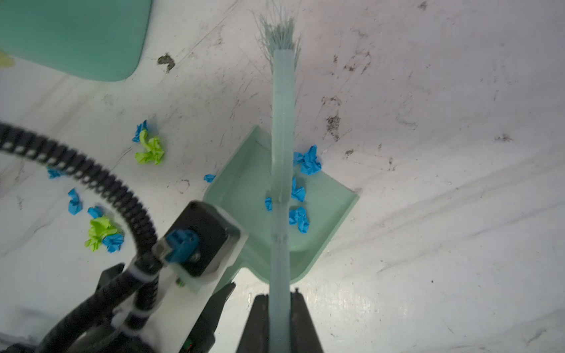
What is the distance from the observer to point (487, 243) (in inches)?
8.49

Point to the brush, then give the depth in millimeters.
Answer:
(282, 105), 97 millimeters

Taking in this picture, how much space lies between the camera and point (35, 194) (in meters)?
0.396

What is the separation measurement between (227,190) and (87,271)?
0.294m

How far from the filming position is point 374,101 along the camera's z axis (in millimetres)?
245

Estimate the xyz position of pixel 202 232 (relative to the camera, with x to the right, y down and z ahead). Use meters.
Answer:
(-0.045, 0.029, 0.124)

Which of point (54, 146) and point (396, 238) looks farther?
point (396, 238)

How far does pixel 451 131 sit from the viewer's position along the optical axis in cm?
22.5

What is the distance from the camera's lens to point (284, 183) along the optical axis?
3.88 inches

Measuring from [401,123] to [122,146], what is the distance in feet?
1.263

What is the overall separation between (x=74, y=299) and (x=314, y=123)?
1.540 ft

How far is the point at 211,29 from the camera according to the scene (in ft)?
0.988

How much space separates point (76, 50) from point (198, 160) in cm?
18.6

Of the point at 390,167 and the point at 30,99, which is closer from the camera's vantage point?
the point at 390,167

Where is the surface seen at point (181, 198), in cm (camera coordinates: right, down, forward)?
(-14.2, 2.9, 31.0)

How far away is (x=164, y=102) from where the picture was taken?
0.320 m

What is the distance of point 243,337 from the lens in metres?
0.070
